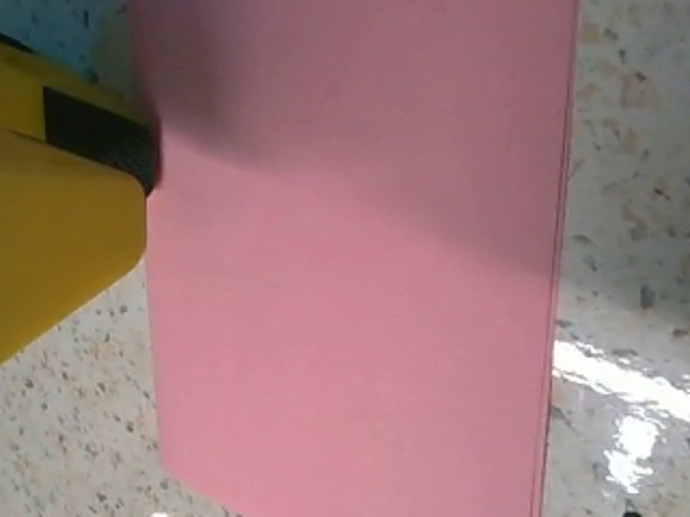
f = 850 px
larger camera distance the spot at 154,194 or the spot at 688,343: spot at 154,194
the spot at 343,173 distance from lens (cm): 14.1
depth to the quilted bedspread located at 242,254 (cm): not in this picture
